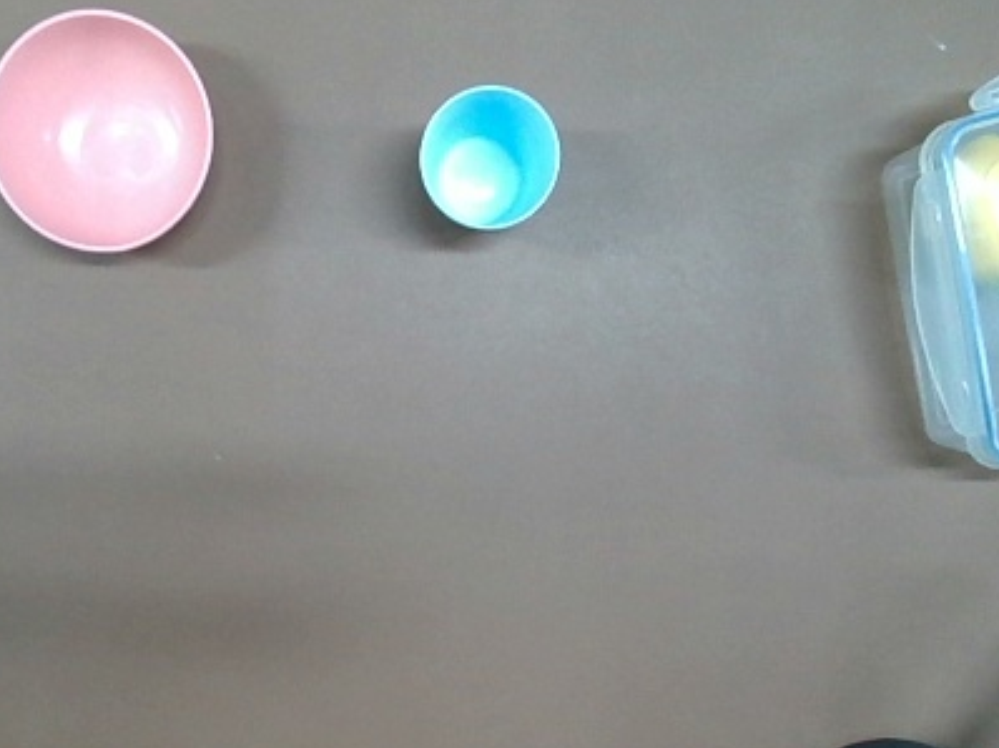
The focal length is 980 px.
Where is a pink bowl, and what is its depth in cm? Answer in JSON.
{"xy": [99, 114], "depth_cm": 59.7}
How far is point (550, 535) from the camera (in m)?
0.65
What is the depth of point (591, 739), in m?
0.67
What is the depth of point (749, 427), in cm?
63.0
